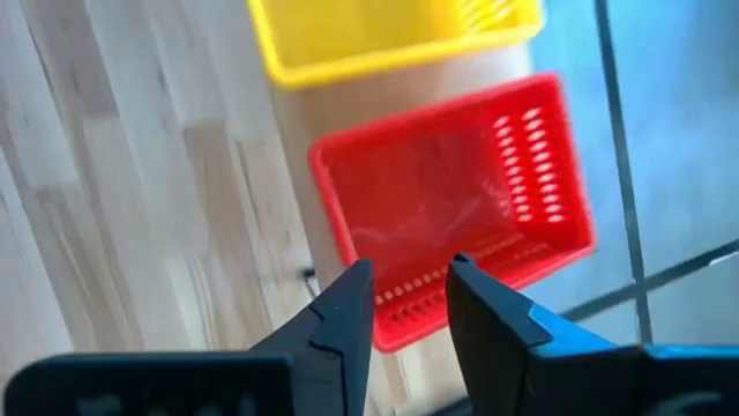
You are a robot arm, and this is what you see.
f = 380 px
Question: I'd like the distance from the camera to the point at column 428, row 384.
Answer: 17.5 in.

Question: At which pixel can you see a red perforated plastic basket, and how far away, in inches? Not visible? Then just say absent.
Answer: column 449, row 208, 10.5 in

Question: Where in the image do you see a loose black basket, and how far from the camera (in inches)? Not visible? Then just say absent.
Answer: absent

